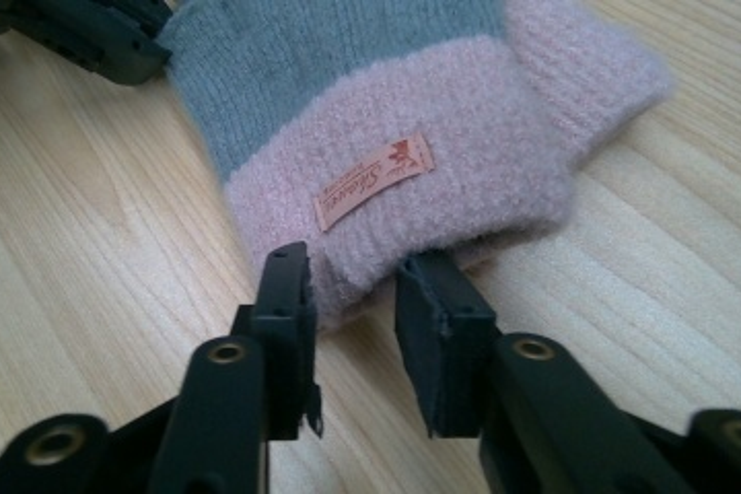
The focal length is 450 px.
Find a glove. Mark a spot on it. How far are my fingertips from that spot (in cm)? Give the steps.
Where the fingertips would meet: pixel (349, 272), depth: about 11.2 cm
Glove: pixel (340, 93), depth: about 12.0 cm
Forward = object depth - fingertip depth = 12.0 - 11.2 = 0.8 cm
Right of the fingertips: about -0.2 cm
Down from the fingertips: about -4.8 cm
Distance = sqrt(forward^2 + right^2 + down^2) = sqrt(0.8^2 + (-0.2)^2 + (-4.8)^2) = 4.9 cm
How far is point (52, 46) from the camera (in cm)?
14.0
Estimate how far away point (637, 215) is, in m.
0.122
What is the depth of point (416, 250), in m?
0.086
